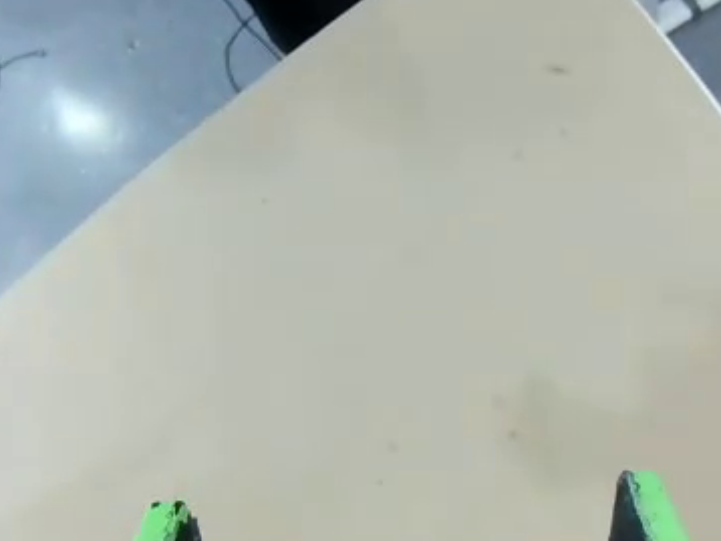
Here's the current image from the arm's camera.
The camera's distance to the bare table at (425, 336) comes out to 47.9 centimeters.
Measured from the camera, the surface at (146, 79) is 185.1 centimeters away.
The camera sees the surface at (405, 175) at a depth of 50.6 centimeters.
